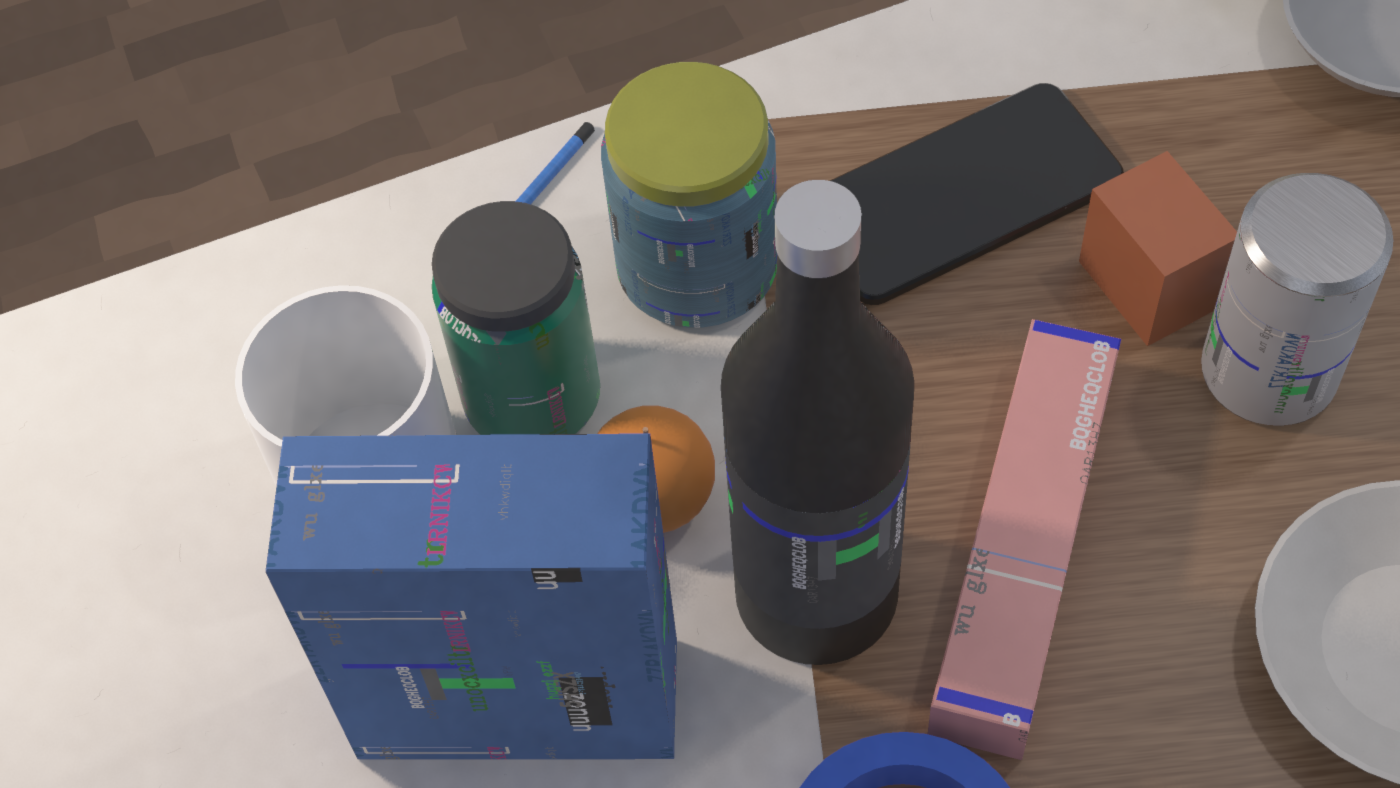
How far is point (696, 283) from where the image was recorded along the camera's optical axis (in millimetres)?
1051

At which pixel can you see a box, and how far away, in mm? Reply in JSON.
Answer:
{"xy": [481, 592], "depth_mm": 830}

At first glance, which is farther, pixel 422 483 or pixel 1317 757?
pixel 1317 757

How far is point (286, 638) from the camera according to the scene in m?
1.016

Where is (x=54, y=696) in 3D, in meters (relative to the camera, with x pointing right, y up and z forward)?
(-0.297, -0.139, 1.006)

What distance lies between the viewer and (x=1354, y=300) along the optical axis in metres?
0.955

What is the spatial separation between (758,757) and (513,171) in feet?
1.150

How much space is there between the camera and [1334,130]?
1.137m

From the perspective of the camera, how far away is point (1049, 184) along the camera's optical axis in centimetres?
111.7

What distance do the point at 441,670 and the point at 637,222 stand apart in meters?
0.243

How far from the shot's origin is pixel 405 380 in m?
1.047

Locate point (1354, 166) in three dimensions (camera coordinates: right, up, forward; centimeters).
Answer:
(33.7, 11.7, 112.4)

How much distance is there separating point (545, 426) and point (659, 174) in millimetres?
135

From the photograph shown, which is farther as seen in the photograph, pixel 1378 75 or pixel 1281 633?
pixel 1378 75

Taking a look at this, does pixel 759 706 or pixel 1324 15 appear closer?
pixel 759 706

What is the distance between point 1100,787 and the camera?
0.961 metres

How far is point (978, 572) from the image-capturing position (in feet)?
3.207

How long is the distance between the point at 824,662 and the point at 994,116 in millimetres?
320
